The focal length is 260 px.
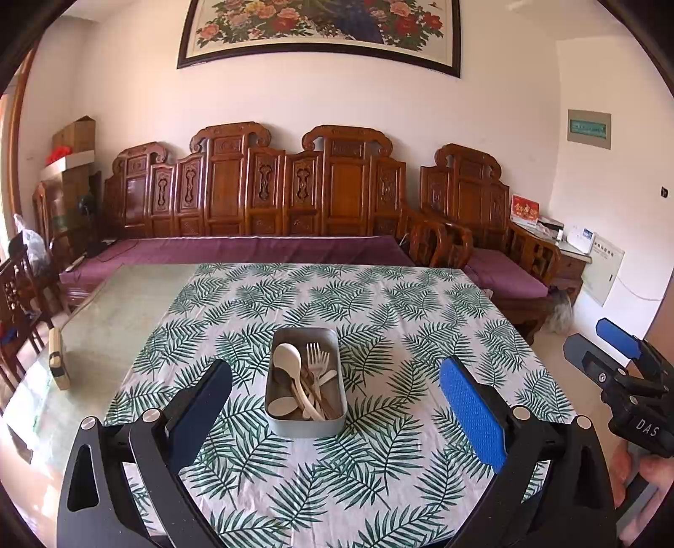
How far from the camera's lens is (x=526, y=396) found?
1.326 feet

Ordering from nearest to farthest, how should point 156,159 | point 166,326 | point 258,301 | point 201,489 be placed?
point 201,489 → point 166,326 → point 258,301 → point 156,159

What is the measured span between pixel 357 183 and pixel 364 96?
1.818 ft

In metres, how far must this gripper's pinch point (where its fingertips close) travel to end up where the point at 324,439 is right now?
0.295

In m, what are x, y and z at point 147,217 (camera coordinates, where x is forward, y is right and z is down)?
(1.325, -1.243, -0.454)

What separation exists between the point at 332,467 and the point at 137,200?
185.0 centimetres

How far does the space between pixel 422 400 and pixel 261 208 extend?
130.3 cm

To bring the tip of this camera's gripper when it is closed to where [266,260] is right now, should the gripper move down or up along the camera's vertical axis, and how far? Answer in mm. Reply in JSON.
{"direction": "up", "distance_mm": 152}

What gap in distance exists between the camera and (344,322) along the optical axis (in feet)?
1.996

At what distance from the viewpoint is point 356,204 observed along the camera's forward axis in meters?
1.422

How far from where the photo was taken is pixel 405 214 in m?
1.376

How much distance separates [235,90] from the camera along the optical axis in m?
1.126

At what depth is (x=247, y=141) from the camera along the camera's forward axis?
125.7cm

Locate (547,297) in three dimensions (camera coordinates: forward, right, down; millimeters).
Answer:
(1069, 1155, 59)

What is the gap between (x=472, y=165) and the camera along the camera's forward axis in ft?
4.521

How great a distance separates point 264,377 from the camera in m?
0.446

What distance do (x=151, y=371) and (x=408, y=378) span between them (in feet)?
1.703

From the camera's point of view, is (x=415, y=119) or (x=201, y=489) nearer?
(x=201, y=489)

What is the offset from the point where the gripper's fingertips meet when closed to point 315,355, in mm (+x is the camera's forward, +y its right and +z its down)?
(337, -38, 91)

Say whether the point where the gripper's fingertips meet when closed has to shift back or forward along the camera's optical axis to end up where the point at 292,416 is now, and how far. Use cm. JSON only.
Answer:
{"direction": "forward", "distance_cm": 24.1}

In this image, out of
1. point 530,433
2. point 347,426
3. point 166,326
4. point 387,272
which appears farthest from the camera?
point 387,272

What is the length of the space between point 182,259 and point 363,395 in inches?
43.30

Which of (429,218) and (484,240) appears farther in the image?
(484,240)

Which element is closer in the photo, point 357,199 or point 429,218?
point 429,218

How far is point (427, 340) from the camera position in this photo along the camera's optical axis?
1.854 feet

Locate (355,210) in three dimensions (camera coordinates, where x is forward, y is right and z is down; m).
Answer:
(1.431, 0.107, -0.435)

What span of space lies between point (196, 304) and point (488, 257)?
147.4 cm
